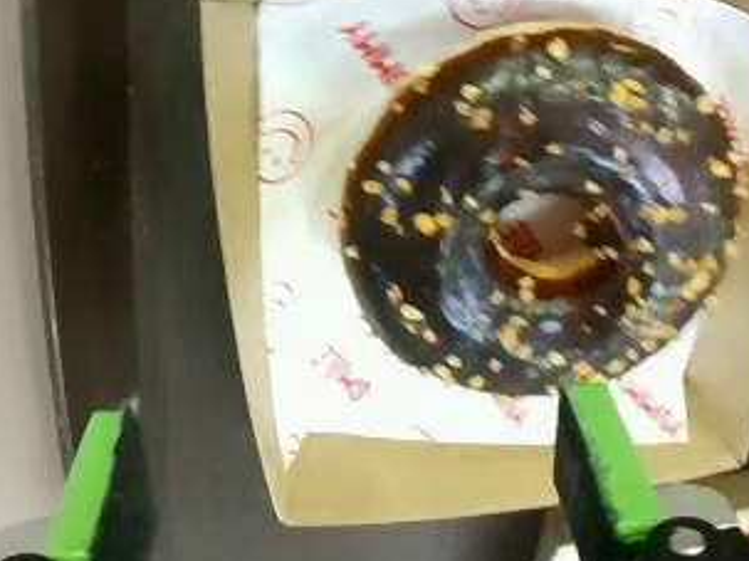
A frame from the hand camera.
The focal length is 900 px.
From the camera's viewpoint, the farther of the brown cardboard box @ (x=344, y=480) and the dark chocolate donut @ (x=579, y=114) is the brown cardboard box.
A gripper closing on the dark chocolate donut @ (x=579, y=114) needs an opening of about 91 millimeters.
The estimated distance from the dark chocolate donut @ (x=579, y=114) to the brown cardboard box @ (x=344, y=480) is 120 millimeters.
